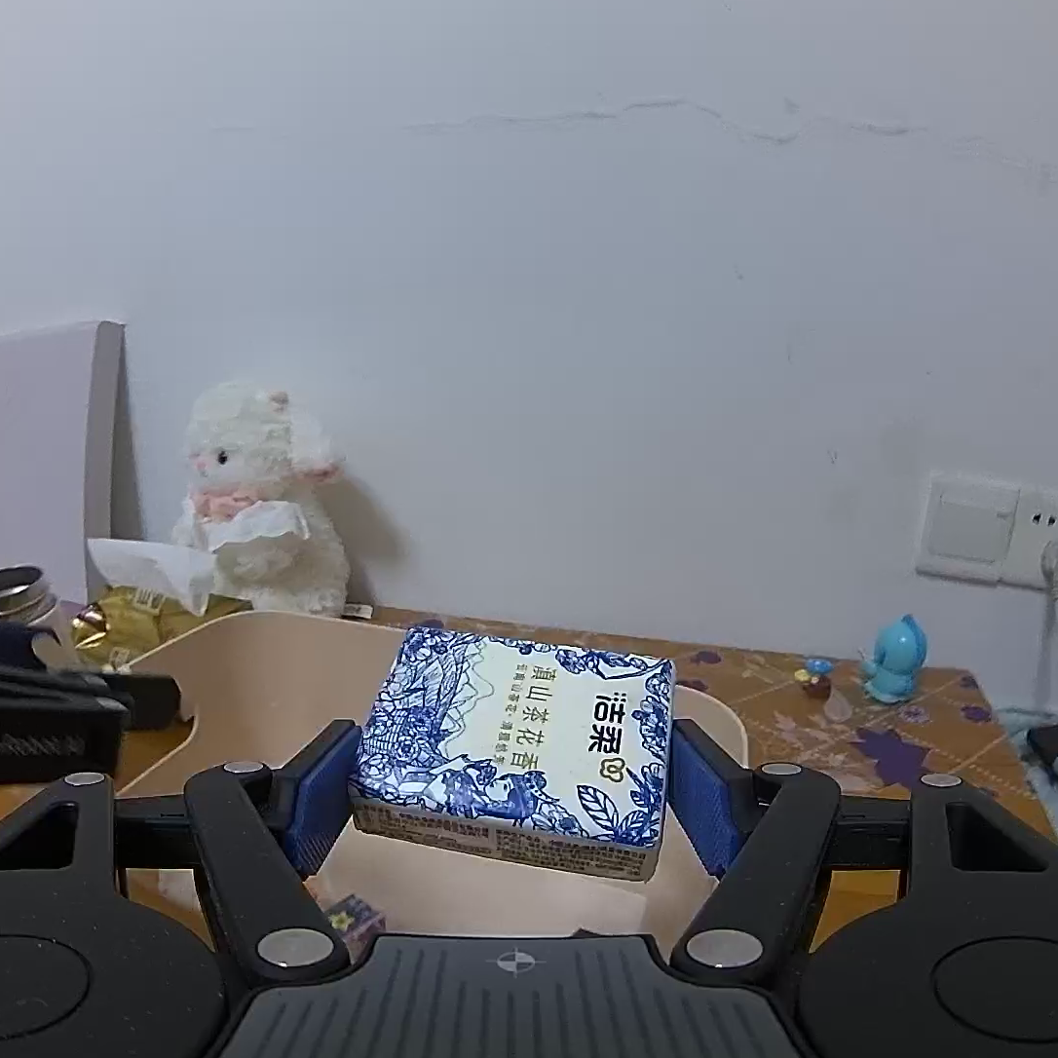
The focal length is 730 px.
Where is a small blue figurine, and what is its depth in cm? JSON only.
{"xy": [889, 673], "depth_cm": 53.1}
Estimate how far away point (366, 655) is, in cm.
39.9
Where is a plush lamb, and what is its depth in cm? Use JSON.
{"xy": [256, 458], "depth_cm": 57.5}
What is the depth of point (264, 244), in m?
0.615
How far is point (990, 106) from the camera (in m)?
0.419
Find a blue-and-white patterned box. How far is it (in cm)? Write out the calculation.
Position in the image: (527, 752)
Endpoints: (364, 729), (666, 772)
Apparent span = √((666 − 364)² + (772 − 729)²) = 305 px
Physical span ≈ 5.7 cm
Distance from the camera = focal length × physical span / apparent span = 730 × 5.7 / 305 = 13.6 cm
